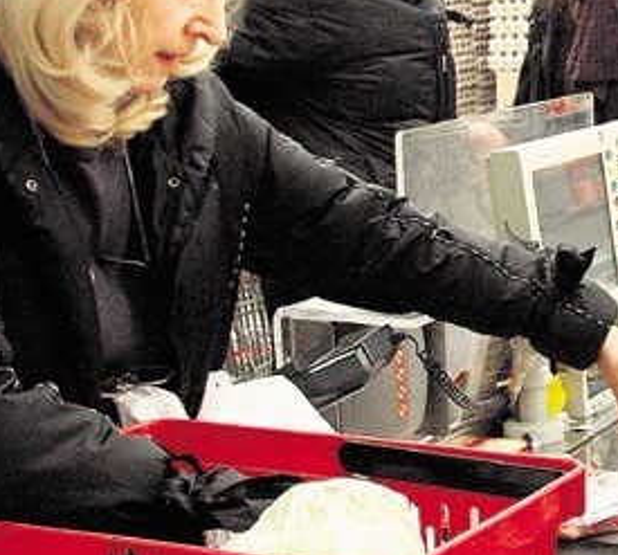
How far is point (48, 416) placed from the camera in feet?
5.02

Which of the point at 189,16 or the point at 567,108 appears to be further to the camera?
the point at 567,108

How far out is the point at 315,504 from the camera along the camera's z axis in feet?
4.91

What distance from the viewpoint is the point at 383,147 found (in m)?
4.52

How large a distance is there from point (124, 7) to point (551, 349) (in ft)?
2.44

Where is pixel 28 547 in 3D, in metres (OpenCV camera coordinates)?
(-0.24, 0.23, 1.51)

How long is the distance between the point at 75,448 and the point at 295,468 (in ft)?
1.36

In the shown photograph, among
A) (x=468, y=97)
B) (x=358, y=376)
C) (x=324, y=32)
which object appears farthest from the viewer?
(x=468, y=97)

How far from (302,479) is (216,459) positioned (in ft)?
0.63

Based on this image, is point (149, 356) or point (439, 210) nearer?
point (149, 356)

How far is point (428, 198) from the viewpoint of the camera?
3163mm

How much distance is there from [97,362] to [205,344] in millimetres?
233

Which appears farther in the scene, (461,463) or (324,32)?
(324,32)

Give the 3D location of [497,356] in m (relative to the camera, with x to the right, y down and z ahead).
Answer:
(0.32, 0.13, 2.98)

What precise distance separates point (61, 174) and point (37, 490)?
43 centimetres

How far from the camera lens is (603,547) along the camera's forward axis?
2.40 m

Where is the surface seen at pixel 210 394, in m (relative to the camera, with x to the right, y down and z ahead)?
(-0.12, 0.15, 2.19)

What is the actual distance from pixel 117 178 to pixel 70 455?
0.46 meters

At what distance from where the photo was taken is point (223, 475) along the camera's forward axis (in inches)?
60.4

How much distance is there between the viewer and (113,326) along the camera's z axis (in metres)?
1.90

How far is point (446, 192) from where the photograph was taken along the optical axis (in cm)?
321

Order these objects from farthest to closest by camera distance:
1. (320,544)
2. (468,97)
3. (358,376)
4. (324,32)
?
(468,97) → (324,32) → (358,376) → (320,544)

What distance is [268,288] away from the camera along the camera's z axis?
359 cm
